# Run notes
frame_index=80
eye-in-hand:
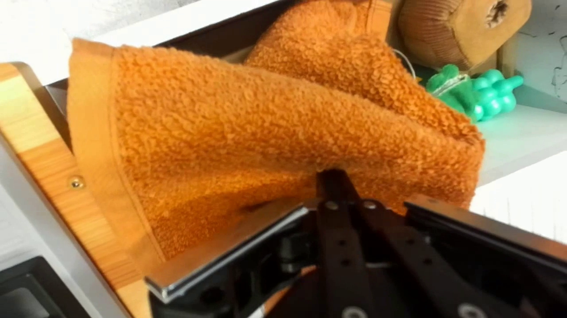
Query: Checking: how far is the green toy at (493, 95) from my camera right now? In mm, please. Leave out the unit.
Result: 262
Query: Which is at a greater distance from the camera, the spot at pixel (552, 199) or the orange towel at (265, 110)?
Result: spot at pixel (552, 199)
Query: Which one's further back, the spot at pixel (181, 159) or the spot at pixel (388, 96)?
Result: spot at pixel (388, 96)
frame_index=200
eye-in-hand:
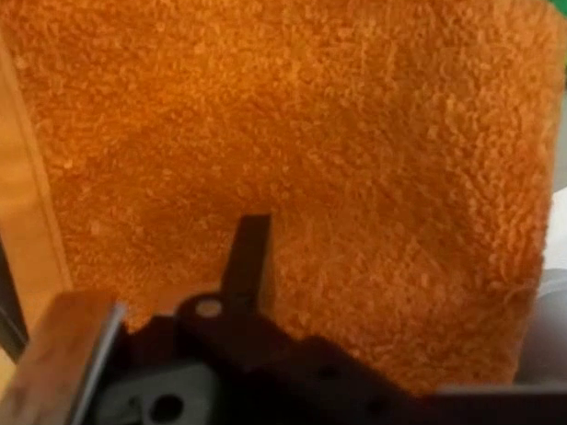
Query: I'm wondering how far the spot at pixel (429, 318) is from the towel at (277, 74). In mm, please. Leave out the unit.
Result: 69
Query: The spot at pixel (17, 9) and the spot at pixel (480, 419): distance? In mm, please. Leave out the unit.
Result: 126
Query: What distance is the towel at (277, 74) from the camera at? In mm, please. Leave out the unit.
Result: 160
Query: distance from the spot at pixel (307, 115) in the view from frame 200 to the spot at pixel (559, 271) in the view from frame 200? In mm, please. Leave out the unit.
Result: 118
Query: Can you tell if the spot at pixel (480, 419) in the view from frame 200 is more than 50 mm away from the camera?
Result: Yes.
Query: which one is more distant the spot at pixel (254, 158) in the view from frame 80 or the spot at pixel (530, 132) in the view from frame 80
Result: spot at pixel (530, 132) in the view from frame 80
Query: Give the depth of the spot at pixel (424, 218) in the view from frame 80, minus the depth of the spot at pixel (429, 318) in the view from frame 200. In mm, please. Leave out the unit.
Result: -42
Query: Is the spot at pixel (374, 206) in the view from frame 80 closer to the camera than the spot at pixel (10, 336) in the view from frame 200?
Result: Yes.
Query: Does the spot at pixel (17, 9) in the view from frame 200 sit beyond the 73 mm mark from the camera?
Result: Yes.
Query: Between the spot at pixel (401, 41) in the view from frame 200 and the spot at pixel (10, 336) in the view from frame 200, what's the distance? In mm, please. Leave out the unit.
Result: 146
